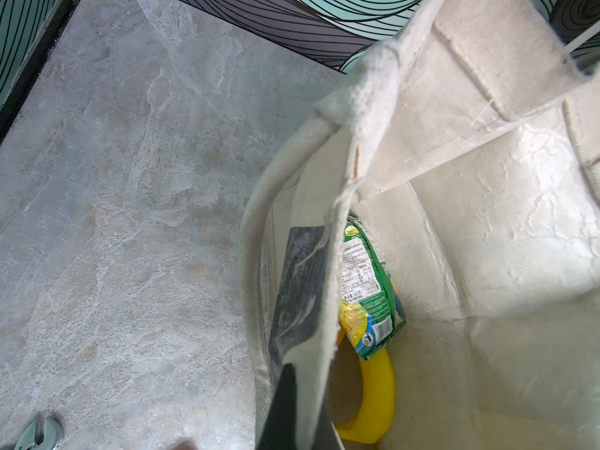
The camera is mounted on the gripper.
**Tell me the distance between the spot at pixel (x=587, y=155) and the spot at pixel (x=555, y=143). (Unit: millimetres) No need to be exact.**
It's about 17mm.

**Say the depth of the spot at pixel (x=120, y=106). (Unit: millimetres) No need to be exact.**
It's 325mm away.

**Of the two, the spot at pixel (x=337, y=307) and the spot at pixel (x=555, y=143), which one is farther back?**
That would be the spot at pixel (x=555, y=143).

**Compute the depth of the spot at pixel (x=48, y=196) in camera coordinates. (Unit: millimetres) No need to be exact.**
270mm or so.

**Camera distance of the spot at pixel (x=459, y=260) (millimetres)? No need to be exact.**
Roughly 259mm from the viewpoint.

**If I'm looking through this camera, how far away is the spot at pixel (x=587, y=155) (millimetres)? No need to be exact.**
It's roughly 162mm from the lens.

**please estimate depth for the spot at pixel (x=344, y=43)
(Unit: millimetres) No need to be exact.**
Depth: 479mm.

